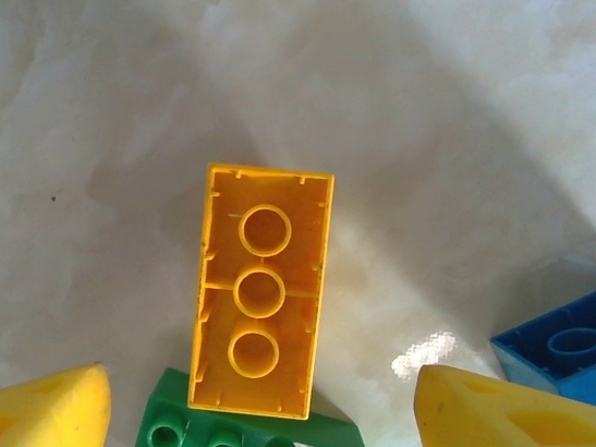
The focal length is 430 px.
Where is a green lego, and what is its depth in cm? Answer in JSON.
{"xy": [244, 444], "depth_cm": 11.5}
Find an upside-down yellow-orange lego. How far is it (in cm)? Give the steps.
Location: (260, 291)
Edges: (246, 412), (271, 169)
Span in pixels = √((271 - 246)² + (412 - 169)²) = 244 px
Physical span ≈ 6.3 cm
Distance = focal length · physical span / span in pixels = 430 · 6.3 / 244 = 11.1 cm
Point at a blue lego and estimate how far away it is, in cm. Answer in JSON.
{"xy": [563, 346], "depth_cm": 11.6}
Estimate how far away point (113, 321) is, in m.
0.13
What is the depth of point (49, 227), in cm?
13.3
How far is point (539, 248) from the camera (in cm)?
12.9
